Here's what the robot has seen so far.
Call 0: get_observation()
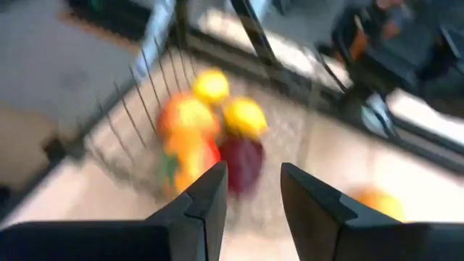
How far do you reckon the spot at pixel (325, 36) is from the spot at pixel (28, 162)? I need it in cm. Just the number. 241.4
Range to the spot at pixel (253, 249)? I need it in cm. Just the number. 29.1
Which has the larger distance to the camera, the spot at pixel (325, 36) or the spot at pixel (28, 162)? spot at pixel (325, 36)
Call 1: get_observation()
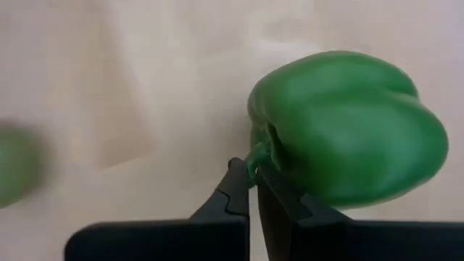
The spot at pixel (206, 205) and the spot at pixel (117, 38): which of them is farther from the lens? spot at pixel (117, 38)
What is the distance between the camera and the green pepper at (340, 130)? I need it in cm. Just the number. 8.9
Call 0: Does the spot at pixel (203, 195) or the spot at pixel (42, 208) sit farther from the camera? spot at pixel (42, 208)
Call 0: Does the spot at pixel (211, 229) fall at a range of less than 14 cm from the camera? yes
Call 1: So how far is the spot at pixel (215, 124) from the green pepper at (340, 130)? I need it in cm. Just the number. 10.2
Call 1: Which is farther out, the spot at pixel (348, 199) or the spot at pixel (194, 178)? spot at pixel (194, 178)
